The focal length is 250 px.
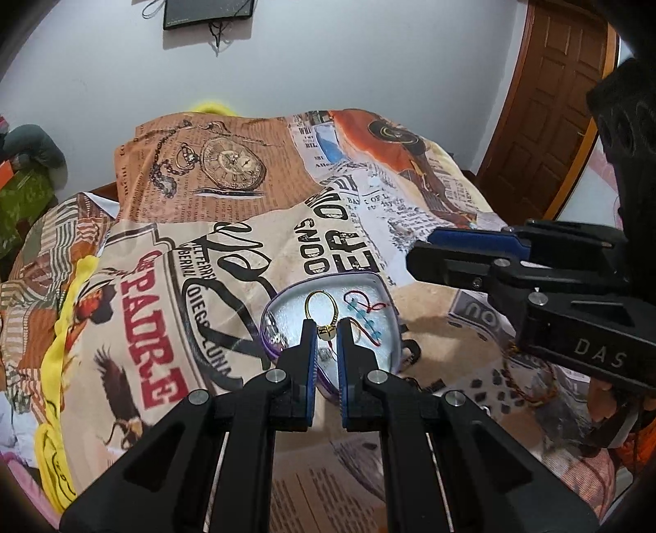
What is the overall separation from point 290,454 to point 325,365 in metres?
0.068

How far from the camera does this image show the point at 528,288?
68 millimetres

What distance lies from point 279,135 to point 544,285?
63.0cm

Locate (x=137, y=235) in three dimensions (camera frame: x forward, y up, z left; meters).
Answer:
(0.287, 0.041, 0.279)

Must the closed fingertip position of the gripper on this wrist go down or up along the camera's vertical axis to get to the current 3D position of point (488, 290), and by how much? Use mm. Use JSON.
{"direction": "up", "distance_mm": 25}

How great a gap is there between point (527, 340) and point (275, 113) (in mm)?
1375

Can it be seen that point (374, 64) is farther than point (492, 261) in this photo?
Yes

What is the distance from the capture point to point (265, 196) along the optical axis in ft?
1.375

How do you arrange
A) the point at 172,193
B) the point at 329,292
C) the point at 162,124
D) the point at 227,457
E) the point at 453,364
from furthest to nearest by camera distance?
the point at 162,124 > the point at 172,193 > the point at 329,292 > the point at 453,364 > the point at 227,457

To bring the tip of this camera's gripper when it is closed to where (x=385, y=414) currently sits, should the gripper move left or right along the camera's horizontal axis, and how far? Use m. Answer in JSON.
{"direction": "right", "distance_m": 0.017}

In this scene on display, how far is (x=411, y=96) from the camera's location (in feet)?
4.159

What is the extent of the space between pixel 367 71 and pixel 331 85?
231mm

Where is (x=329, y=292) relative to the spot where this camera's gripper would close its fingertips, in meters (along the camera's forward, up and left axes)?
(0.066, 0.012, 0.000)

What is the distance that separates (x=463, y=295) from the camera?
201mm

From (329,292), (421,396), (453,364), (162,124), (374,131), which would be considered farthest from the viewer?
(374,131)

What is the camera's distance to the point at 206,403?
0.062 meters

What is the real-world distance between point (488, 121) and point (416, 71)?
3.012 ft

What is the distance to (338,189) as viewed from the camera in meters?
0.326

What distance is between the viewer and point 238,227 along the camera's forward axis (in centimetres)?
30.5

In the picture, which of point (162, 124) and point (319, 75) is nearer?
point (162, 124)

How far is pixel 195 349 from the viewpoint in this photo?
0.554 feet

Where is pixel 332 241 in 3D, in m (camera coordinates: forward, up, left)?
(0.253, 0.023, -0.003)

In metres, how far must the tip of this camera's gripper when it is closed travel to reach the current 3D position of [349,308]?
0.062

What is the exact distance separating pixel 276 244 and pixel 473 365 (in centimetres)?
21.9

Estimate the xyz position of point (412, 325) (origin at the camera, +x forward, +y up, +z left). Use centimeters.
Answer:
(20.3, -5.3, -7.1)

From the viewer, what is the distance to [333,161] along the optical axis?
1.769 ft

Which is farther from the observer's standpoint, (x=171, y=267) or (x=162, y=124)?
(x=162, y=124)
